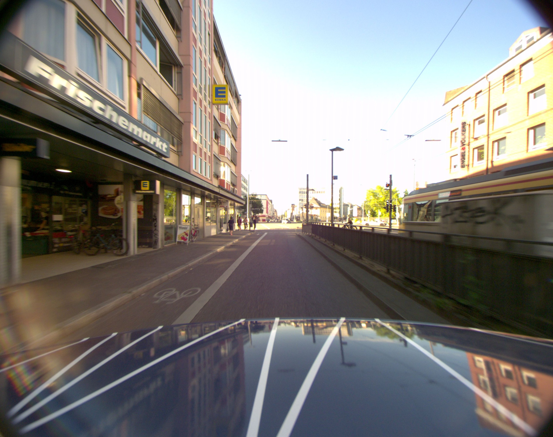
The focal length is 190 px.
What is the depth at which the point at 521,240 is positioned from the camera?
6.21 ft

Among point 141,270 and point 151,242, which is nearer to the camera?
point 141,270

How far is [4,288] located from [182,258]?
4246mm

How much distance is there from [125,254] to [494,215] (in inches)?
366

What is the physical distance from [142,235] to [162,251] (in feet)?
3.51

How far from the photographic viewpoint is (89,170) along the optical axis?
5839mm

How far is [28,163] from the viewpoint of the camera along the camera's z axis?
352 centimetres

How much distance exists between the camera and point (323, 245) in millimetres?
9592

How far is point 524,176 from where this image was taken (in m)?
6.55

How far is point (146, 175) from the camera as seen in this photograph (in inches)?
264

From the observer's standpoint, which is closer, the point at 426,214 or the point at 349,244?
the point at 349,244

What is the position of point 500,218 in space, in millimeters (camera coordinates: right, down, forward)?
(2384, -25, 2074)

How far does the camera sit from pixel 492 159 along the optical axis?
20.3 meters

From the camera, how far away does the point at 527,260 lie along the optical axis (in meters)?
1.84

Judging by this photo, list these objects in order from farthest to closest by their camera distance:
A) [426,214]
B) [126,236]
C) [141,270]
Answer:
[426,214]
[126,236]
[141,270]

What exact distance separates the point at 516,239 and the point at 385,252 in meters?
2.23

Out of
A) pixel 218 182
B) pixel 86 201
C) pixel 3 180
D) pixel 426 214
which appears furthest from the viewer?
pixel 218 182

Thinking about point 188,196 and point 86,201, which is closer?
point 86,201

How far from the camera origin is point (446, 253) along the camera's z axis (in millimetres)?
2602

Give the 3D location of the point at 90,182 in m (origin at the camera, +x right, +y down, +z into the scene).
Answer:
(-7.68, -1.56, 7.96)

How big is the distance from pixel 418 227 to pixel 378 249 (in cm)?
882

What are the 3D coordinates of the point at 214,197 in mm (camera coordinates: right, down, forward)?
(-4488, -1617, 13881)

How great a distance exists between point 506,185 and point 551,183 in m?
1.15
